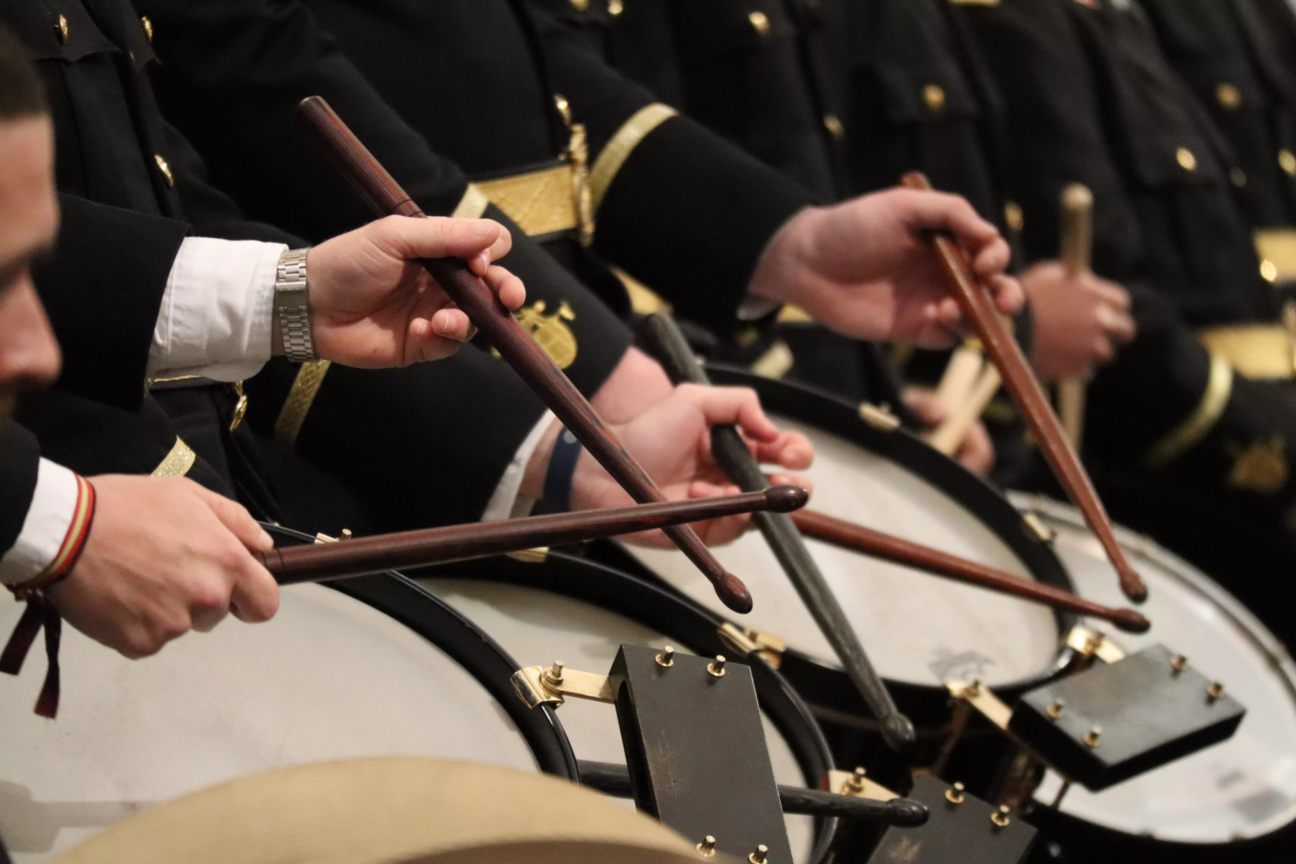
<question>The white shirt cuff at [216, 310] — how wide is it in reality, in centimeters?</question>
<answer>8.1 centimeters</answer>
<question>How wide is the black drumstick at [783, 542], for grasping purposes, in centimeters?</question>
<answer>1.8 centimeters</answer>
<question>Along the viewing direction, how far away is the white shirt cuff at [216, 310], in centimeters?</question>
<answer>98.2 centimeters</answer>
